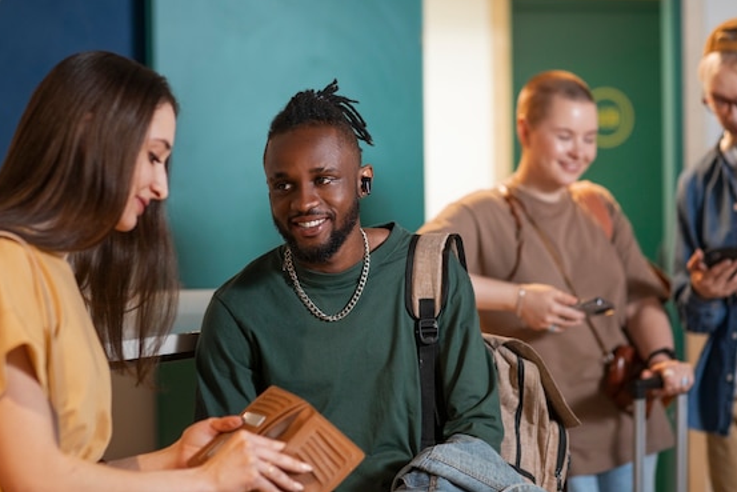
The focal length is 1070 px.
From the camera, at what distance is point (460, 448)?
2034mm

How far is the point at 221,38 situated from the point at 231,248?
660 mm

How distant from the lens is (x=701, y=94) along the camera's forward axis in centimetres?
447

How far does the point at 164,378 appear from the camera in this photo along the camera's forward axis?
242cm

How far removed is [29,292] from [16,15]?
2060 mm

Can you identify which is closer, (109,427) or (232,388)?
(109,427)

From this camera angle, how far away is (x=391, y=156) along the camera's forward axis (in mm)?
3460

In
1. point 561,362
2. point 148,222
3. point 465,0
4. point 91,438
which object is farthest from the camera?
point 465,0

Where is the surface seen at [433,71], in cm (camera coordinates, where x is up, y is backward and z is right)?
(90, -551, 34)

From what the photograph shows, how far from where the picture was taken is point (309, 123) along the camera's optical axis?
7.12 feet

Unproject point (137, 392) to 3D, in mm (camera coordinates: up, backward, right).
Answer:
(-327, -2390, -514)

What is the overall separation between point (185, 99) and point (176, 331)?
42.9 inches

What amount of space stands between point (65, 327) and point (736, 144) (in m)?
2.62

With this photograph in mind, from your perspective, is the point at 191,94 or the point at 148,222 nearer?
the point at 148,222

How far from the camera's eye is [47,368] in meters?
1.51

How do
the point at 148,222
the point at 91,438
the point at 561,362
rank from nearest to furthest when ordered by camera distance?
the point at 91,438 → the point at 148,222 → the point at 561,362

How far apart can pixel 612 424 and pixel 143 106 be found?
7.12 ft

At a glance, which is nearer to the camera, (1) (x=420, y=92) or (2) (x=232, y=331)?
(2) (x=232, y=331)

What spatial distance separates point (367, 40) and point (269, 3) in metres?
0.33

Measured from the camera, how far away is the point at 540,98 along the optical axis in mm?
3330

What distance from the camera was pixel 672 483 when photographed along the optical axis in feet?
13.0

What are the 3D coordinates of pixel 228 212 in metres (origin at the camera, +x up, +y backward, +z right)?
(0.10, -3.35, -0.44)

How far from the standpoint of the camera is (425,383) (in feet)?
7.16
